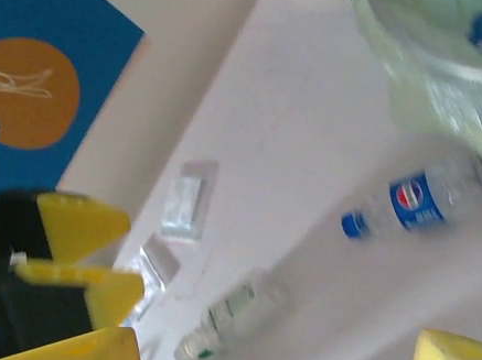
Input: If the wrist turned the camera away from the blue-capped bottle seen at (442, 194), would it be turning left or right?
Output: left
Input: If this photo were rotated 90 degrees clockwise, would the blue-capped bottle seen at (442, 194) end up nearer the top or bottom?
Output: bottom
